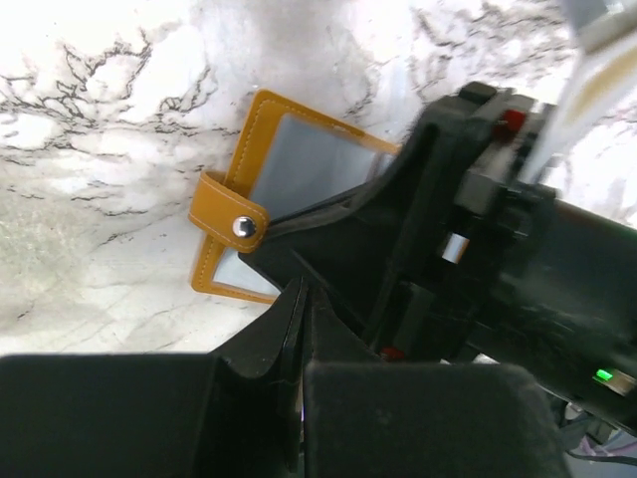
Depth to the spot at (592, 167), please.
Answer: about 0.279 m
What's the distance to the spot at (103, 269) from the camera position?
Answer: about 0.180 m
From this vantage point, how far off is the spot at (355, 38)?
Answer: about 0.184 m
